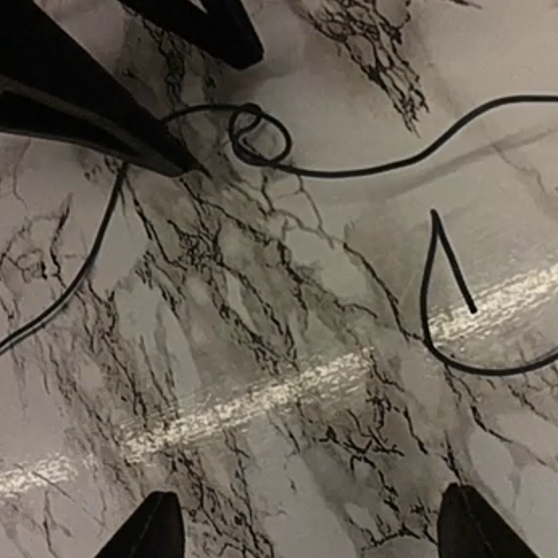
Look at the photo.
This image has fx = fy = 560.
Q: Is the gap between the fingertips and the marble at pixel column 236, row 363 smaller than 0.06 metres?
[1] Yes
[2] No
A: [2]
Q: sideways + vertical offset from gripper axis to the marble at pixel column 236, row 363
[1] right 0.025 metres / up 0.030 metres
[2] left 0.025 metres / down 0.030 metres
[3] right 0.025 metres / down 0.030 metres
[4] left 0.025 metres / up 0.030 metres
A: [2]
